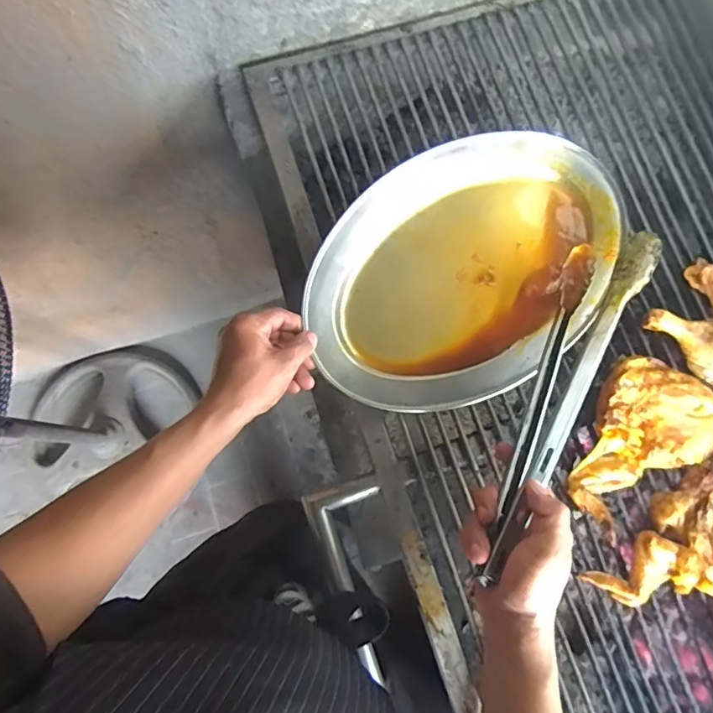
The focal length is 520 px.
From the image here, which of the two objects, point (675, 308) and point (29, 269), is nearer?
point (675, 308)

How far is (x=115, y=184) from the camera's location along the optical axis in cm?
78.2

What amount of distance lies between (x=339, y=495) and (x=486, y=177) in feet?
1.267

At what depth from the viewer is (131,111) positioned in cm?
66.1

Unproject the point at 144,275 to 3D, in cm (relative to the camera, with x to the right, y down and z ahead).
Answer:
(-42.8, -16.3, 104.2)

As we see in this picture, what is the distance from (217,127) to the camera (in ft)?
2.410

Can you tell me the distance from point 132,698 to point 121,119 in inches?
25.65

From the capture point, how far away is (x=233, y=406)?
44.4 cm

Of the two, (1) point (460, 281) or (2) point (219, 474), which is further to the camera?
(2) point (219, 474)

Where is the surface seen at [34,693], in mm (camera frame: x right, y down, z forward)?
(-161, 169, 254)

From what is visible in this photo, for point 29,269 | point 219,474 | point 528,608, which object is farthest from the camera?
point 219,474

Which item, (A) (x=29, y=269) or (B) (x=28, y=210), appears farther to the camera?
(A) (x=29, y=269)

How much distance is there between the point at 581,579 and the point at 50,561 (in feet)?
1.528

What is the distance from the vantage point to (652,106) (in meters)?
0.647

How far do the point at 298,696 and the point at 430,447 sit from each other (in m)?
0.273

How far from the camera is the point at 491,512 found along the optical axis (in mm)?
448

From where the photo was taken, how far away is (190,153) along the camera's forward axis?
77.3 centimetres

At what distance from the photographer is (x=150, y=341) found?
4.408 ft

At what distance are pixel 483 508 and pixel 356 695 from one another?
0.582 ft

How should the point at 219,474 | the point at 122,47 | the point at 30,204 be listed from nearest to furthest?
the point at 122,47 < the point at 30,204 < the point at 219,474

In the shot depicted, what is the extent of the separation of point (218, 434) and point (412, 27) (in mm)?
544

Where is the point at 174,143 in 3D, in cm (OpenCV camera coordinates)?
(-26.1, -30.4, 74.2)

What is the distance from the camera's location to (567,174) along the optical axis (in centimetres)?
59.3
